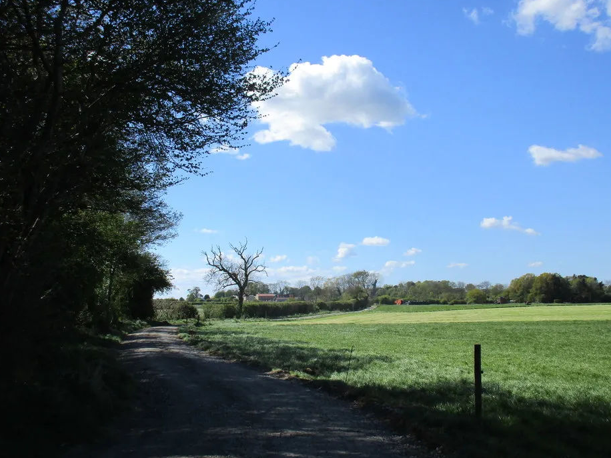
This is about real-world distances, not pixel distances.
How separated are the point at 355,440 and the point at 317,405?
265 centimetres

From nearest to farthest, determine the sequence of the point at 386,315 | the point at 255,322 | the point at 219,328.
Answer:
1. the point at 219,328
2. the point at 255,322
3. the point at 386,315

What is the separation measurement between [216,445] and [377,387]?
5213mm

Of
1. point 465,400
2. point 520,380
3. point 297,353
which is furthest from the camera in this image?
point 297,353

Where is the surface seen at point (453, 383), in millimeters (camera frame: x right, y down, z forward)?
(3710, 3886, 12008)

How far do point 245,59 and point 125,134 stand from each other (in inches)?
146

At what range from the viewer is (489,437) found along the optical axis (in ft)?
22.5

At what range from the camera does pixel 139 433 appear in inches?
297

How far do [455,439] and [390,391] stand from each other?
3.89m

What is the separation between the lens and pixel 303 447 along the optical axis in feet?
21.9

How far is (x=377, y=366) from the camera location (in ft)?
50.4

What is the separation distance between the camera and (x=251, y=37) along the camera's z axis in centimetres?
1148

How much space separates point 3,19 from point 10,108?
2.93 m

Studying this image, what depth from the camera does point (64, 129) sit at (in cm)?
956

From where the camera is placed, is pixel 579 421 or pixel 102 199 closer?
pixel 579 421

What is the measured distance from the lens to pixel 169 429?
25.6 feet

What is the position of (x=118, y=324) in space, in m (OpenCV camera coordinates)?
(-13.11, 6.69, 33.78)

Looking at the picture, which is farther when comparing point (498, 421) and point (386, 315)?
point (386, 315)

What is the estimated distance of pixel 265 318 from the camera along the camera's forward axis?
261 feet

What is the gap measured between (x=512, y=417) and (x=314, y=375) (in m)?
6.15

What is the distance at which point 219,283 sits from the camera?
7763 centimetres

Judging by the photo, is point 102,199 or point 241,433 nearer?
point 241,433

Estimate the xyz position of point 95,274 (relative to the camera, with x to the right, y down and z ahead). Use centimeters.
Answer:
(-834, 180, 1913)
